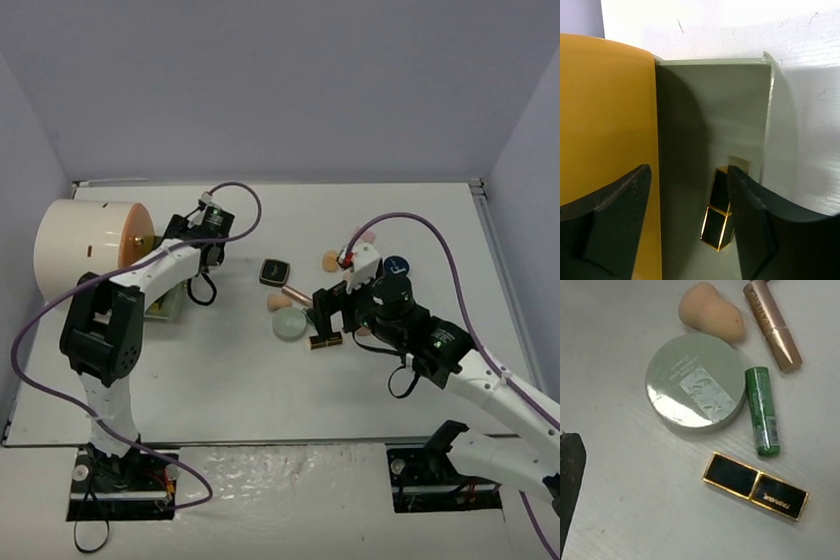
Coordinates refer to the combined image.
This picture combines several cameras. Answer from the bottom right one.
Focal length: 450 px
Let me know whether the peach sponge at (710, 310) exceeds 5 cm in width. Reply YES or NO.
NO.
In three-dimensional space, how far apart are the rose-gold lipstick at (772, 323) and the pale green disc at (693, 381)?
Looks like 8.0 cm.
What's your best estimate of how long the peach sponge at (710, 310) is?
It's 5.3 cm long.
